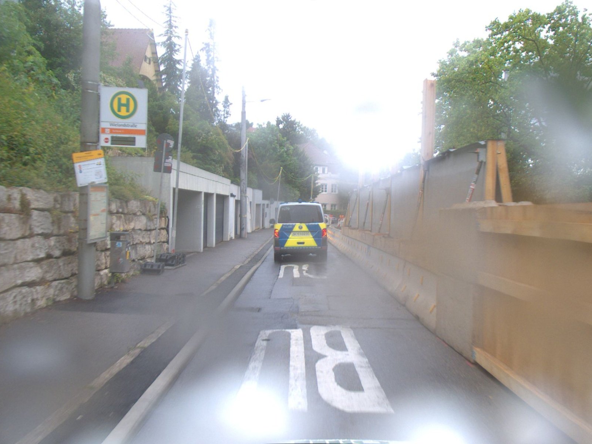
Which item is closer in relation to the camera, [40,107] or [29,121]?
[29,121]

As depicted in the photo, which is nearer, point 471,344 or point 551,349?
point 551,349

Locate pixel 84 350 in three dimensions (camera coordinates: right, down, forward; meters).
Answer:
(-2.14, 1.23, 6.08)

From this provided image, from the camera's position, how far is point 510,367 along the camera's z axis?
5.37 m

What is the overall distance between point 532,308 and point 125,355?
3.82 metres

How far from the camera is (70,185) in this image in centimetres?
1103

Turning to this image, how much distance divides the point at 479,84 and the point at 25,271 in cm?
2457

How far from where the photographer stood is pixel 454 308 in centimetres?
712

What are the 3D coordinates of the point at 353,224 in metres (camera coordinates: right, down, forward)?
(2.31, 0.10, 24.13)

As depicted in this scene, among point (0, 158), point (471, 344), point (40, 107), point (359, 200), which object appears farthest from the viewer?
point (359, 200)

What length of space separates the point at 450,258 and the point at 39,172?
7.00 metres

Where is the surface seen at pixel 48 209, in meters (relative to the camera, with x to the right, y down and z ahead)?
(-3.79, -0.18, 9.26)

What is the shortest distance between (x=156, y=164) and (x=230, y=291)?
15.0ft

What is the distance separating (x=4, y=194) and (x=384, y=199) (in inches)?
457

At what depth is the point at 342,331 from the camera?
7733 mm

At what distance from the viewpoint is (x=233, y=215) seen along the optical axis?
3370 cm

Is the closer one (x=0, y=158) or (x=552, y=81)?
(x=0, y=158)

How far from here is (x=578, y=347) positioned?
4.35m

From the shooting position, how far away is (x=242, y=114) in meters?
37.4

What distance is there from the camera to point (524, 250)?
536cm

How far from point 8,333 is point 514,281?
5419mm

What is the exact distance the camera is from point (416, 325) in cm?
830

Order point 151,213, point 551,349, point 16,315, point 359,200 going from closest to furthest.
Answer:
point 551,349 → point 16,315 → point 151,213 → point 359,200
